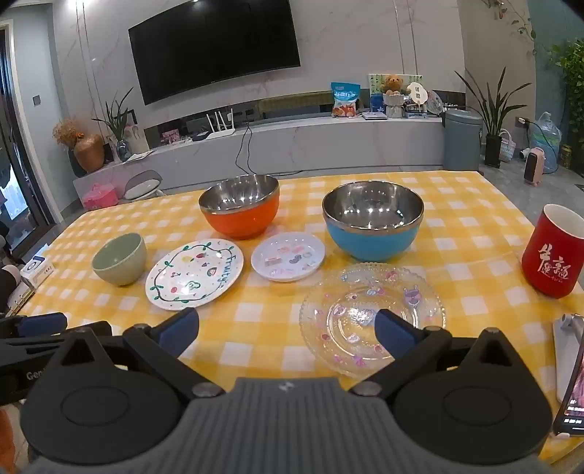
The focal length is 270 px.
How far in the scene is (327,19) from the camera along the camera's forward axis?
1.259 m

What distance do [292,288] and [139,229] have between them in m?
0.381

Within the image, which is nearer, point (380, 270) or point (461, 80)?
point (380, 270)

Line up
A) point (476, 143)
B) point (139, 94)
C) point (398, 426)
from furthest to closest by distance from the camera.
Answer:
point (139, 94)
point (476, 143)
point (398, 426)

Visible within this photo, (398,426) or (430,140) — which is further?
(430,140)

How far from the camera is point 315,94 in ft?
5.265

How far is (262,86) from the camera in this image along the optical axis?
1.597 metres

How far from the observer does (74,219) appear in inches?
73.64

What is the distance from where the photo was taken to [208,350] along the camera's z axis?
25.5cm

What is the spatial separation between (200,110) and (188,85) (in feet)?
0.732

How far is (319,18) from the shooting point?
4.137 ft

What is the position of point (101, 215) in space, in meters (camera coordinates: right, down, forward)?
(-0.522, -0.085, 0.636)

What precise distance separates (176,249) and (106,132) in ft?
7.386

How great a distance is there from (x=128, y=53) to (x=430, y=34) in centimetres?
216.5

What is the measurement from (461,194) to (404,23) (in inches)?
62.41

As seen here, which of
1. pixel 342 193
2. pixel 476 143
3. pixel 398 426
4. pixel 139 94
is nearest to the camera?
pixel 398 426

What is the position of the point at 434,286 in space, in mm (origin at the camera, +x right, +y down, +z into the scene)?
(164, 45, 275)

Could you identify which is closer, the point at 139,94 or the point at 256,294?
the point at 256,294

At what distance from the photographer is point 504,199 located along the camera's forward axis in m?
0.391

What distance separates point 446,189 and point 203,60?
5.602ft

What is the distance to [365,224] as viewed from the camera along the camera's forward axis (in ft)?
1.117

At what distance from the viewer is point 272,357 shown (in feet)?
0.788

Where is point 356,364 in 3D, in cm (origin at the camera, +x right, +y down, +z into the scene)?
(6.0, 10.4, 21.9)
